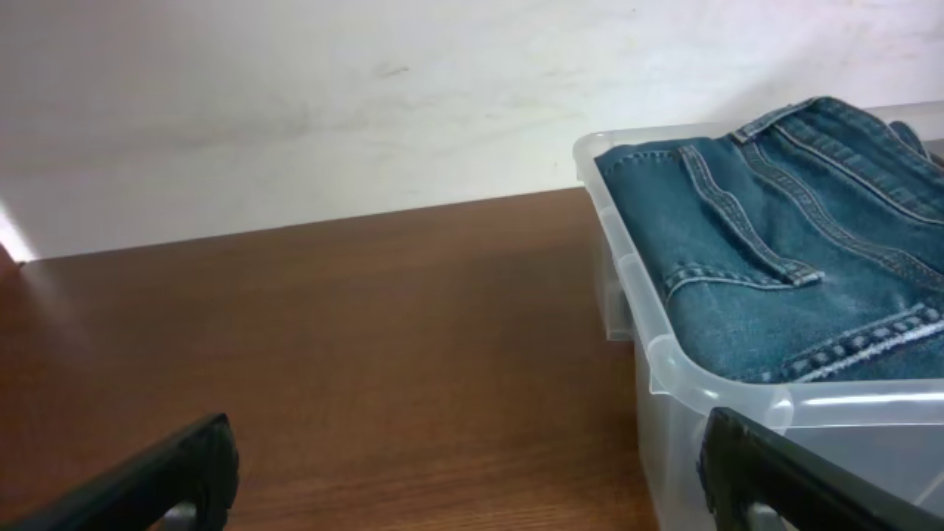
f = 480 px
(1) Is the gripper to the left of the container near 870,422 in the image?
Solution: yes
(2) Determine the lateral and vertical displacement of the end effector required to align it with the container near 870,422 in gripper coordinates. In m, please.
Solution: 0.121 meters right, 0.033 meters down
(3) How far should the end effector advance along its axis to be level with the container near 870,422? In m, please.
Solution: about 0.038 meters
